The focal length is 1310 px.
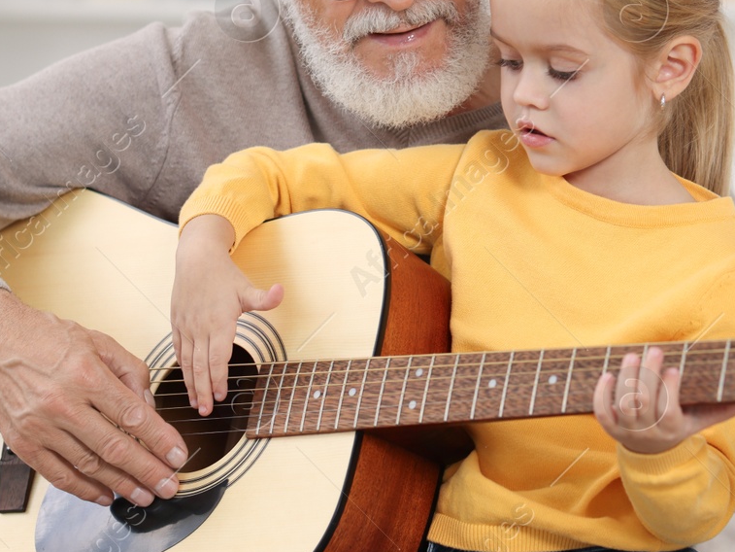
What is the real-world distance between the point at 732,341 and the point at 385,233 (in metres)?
0.45

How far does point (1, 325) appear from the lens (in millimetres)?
1403

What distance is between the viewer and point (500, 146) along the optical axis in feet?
4.46

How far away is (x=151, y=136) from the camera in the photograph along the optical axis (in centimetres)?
164

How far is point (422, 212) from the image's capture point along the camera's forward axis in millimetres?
1391

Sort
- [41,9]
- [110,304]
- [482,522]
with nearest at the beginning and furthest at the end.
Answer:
[482,522] → [110,304] → [41,9]

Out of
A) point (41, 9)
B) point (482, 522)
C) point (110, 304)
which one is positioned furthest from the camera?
point (41, 9)

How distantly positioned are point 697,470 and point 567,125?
342 millimetres

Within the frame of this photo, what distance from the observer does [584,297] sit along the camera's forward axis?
121cm

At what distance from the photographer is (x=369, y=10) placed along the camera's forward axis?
1493 mm

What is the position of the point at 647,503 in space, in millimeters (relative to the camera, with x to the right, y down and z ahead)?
(231, 187, 1081)

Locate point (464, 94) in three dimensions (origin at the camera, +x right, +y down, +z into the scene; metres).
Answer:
(0.11, -0.21, 1.52)

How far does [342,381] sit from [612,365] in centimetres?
29

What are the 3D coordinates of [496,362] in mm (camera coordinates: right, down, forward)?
(114, 75, 1154)

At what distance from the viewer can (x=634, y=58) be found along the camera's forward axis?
48.0 inches

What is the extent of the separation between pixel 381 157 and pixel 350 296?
190mm

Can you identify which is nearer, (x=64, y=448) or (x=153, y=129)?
(x=64, y=448)

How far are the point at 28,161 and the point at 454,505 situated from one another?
0.71m

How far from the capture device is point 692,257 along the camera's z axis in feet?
3.93

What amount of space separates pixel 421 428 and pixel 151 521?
0.29 metres

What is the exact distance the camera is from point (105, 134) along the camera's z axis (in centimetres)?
163

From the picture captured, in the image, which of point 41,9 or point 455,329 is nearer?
point 455,329

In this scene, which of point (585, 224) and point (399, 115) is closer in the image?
point (585, 224)
